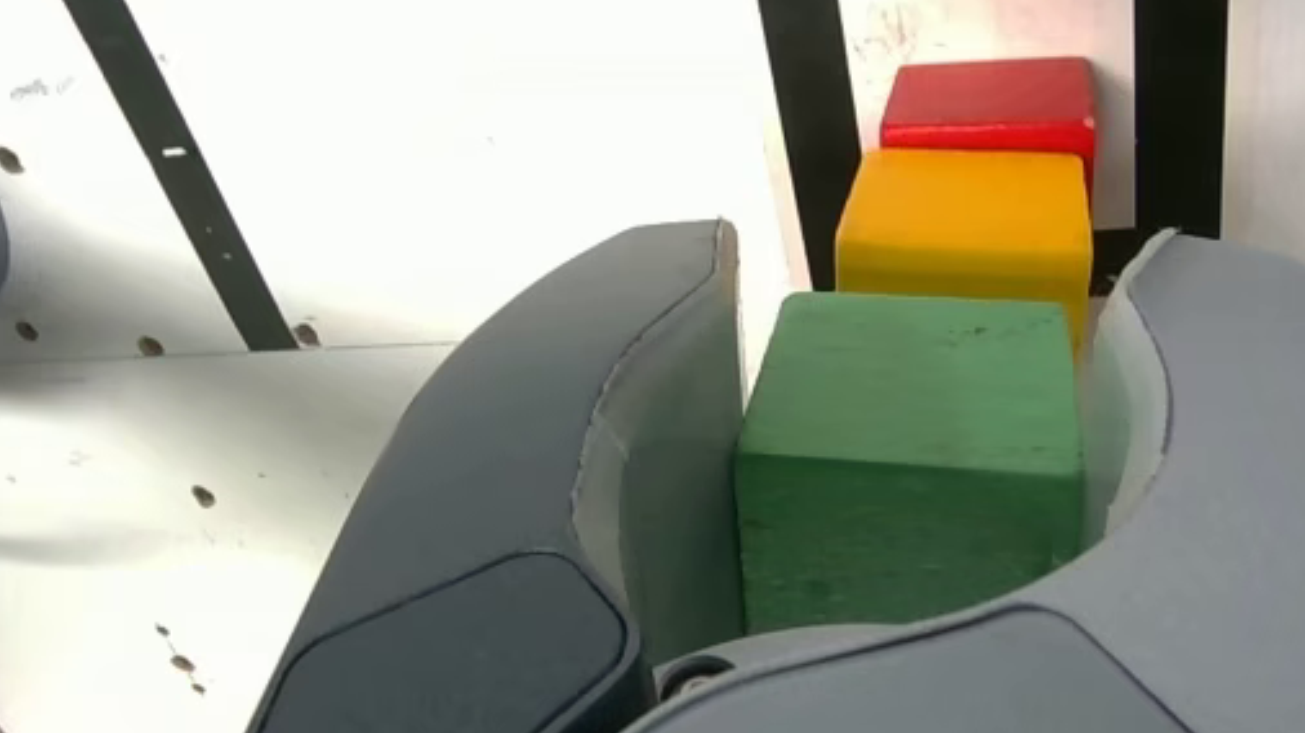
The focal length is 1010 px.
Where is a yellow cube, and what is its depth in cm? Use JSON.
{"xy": [940, 220], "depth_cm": 16.8}
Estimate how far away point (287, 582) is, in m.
0.389
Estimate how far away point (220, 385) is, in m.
0.338
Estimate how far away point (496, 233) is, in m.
0.278
